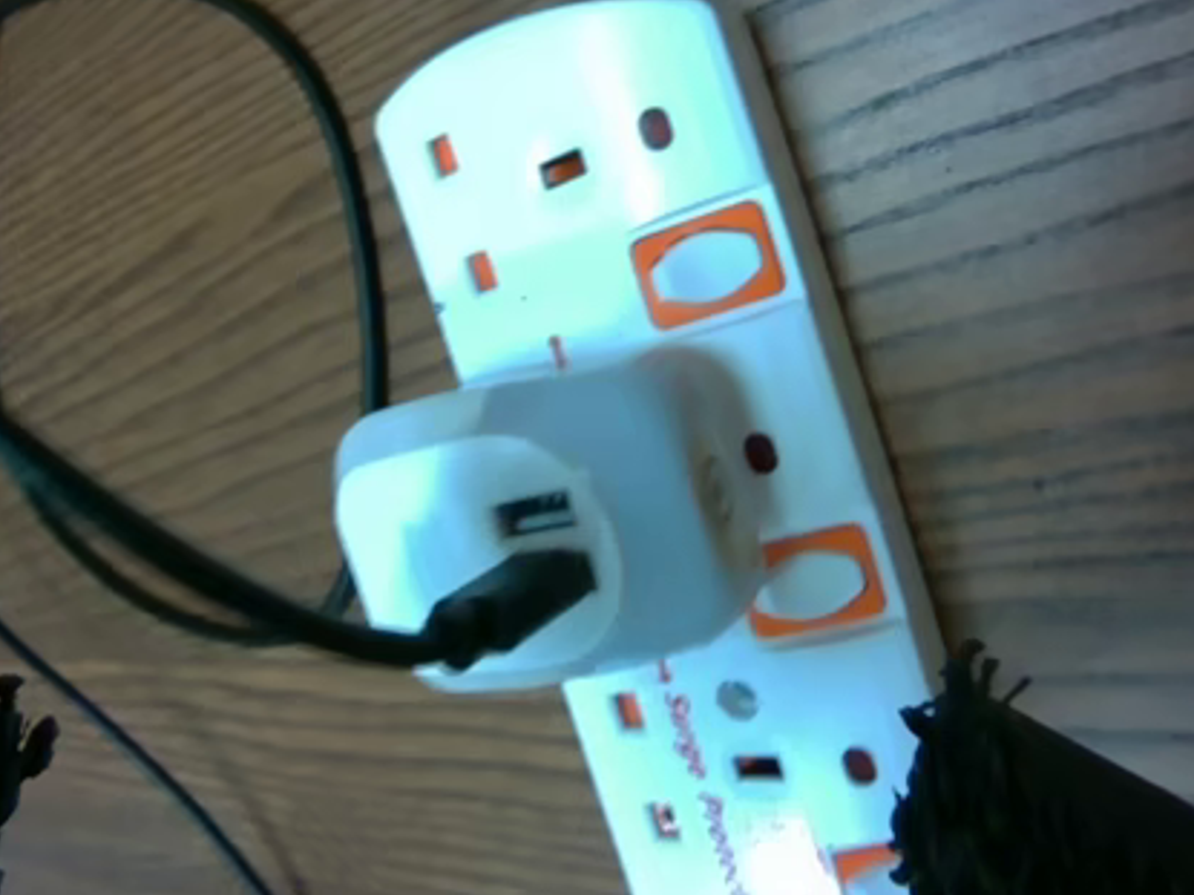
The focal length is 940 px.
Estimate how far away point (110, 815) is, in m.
0.34
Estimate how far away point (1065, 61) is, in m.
0.14
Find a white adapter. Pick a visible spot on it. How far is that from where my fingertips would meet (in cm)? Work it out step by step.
Where the fingertips would meet: at (470, 732), depth ≈ 9.5 cm
White adapter: at (579, 464), depth ≈ 13.2 cm
Ahead = object depth − fingertip depth = 13.2 − 9.5 = 3.7 cm
Right of the fingertips ≈ 1.5 cm
Down from the fingertips ≈ -2.4 cm
Straight-line distance = √(ahead² + right² + down²) = √(3.7² + 1.5² + (-2.4)²) = 4.7 cm
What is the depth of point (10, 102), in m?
0.28
